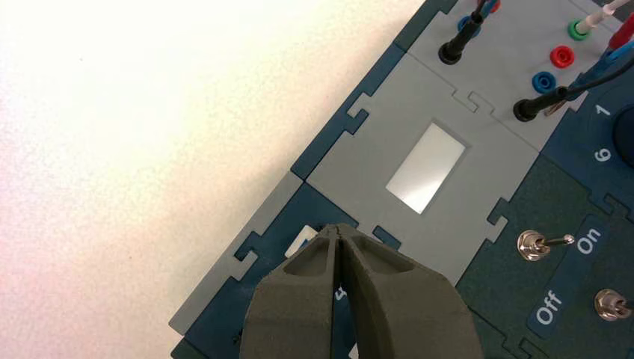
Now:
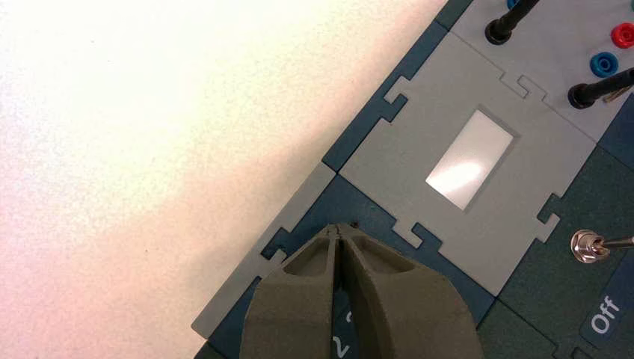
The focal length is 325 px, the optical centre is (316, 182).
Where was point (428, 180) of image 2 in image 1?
[388, 187]
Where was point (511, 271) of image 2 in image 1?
[464, 269]
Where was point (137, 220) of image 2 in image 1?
[122, 228]
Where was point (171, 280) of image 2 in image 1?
[154, 285]
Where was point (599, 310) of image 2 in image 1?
[543, 303]
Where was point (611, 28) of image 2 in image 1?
[550, 50]
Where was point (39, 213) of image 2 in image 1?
[26, 222]
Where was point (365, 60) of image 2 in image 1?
[338, 77]
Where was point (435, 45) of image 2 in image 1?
[393, 65]
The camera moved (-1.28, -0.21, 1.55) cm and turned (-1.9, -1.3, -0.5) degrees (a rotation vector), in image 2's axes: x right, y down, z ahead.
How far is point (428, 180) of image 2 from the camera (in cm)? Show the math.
Same point in image 1: (388, 187)
Lens distortion: small
Without the rotation = (388, 187) rotated by (1.9, 1.3, 0.5) degrees = (396, 177)
Parallax in x = 396 - 428 = -32 px
Pixels from centre = 396 - 316 = 80 px
Depth = (focal length * move right - pixels from centre * move ahead) / parallax = (325 * (-1.28) - 80 * 1.55) / (-32) = (-416 - 124) / (-32) = -540 / (-32) = 16.9 cm
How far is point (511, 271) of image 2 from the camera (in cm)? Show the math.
Same point in image 1: (464, 269)
Lens distortion: small
Without the rotation = (464, 269) rotated by (1.9, 1.3, 0.5) degrees = (471, 260)
Parallax in x = 471 - 511 = -40 px
Pixels from centre = 471 - 316 = 155 px
Depth = (focal length * move right - pixels from centre * move ahead) / parallax = (325 * (-1.28) - 155 * 1.55) / (-40) = (-416 - 240.25) / (-40) = -656.25 / (-40) = 16.4 cm
